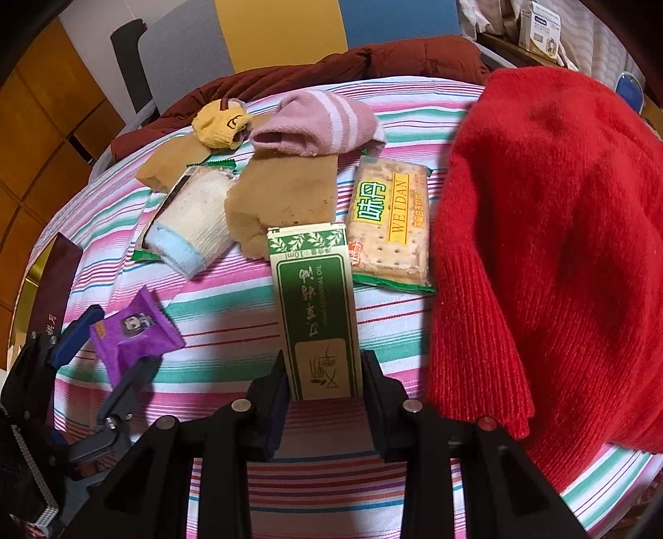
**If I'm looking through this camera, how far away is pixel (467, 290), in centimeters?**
10.5

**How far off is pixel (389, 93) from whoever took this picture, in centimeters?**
23.2

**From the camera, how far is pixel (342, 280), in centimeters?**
9.6

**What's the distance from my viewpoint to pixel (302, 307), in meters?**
0.097

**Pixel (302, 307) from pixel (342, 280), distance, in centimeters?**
1.9

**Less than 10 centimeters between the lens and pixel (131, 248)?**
no

